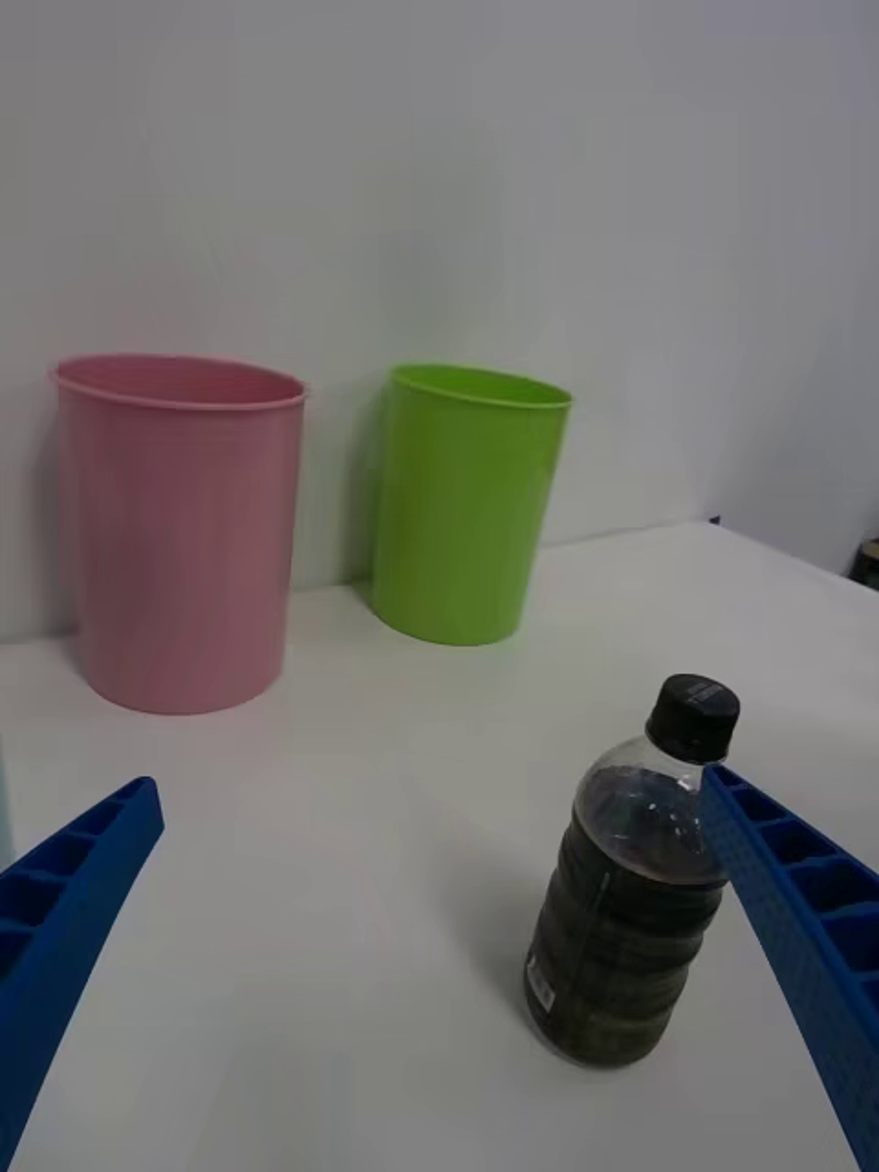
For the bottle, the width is 7 cm.
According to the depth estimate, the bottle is 28 cm from the camera.
